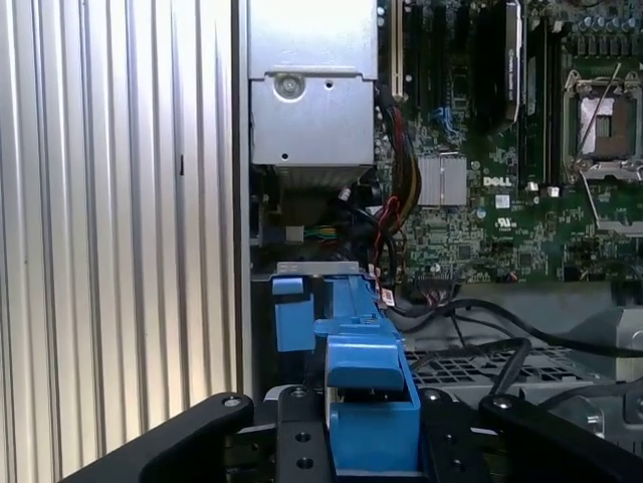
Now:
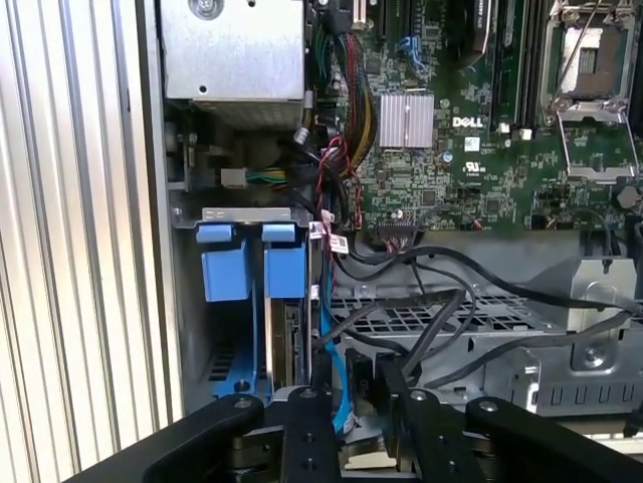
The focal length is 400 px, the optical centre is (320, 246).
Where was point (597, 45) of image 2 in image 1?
[610, 113]
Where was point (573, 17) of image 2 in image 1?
[586, 89]
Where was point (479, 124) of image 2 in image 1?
[508, 183]
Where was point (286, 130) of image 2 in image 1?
[333, 191]
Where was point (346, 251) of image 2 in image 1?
[392, 303]
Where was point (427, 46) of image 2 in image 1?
[457, 115]
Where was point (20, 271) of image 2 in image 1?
[70, 326]
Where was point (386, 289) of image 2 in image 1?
[425, 342]
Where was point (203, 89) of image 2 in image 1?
[285, 156]
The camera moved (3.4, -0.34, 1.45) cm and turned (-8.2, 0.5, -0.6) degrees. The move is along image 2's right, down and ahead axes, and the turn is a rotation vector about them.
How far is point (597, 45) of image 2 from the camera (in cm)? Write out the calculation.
In image 1: (610, 113)
Lens distortion: small
Without the rotation = (610, 113) rotated by (8.2, -0.5, 0.6) degrees = (624, 50)
Shift in x = 624 - 597 = 27 px
Pixels from centre = 624 - 320 = 304 px
Depth = (focal length * move right - pixels from centre * move ahead) / shift = (400 * 3.4 - 304 * 1.45) / 27 = (1360 - 440.8) / 27 = 919.2 / 27 = 34.0 cm
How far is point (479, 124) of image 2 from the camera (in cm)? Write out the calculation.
In image 1: (508, 183)
Lens distortion: small
Without the rotation = (508, 183) rotated by (8.2, -0.5, 0.6) degrees = (511, 125)
Shift in x = 511 - 479 = 32 px
Pixels from centre = 511 - 320 = 191 px
Depth = (focal length * move right - pixels from centre * move ahead) / shift = (400 * 3.4 - 191 * 1.45) / 32 = (1360 - 276.95) / 32 = 1083.05 / 32 = 33.8 cm
